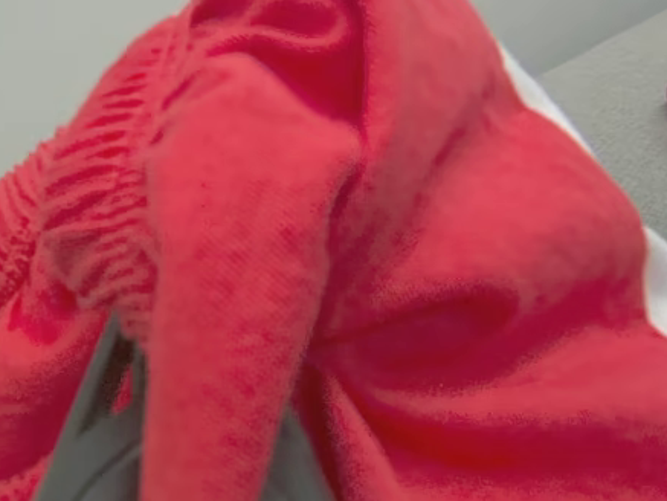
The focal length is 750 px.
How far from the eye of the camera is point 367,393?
0.317ft

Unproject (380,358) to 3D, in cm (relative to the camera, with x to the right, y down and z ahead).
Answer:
(0.6, 1.4, 9.8)

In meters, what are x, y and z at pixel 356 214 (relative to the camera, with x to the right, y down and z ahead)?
(0.003, -0.004, 0.087)

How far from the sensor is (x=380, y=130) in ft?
0.290

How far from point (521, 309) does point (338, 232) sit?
0.104 ft

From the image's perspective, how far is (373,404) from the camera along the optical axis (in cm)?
9.7

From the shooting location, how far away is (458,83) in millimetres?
105

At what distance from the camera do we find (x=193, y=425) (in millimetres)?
67

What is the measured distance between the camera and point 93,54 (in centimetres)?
64.6

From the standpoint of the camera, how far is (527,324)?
4.22 inches

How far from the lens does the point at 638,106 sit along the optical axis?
1.901 feet

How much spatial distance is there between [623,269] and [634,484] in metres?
0.033

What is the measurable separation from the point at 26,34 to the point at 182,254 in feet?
1.979

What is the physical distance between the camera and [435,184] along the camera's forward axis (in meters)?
0.102

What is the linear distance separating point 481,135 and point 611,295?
3.2 cm

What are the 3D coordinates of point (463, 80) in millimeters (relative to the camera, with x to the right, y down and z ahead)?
(17, -23, 106)

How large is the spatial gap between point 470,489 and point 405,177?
0.134 ft

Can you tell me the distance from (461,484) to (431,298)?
2.5cm
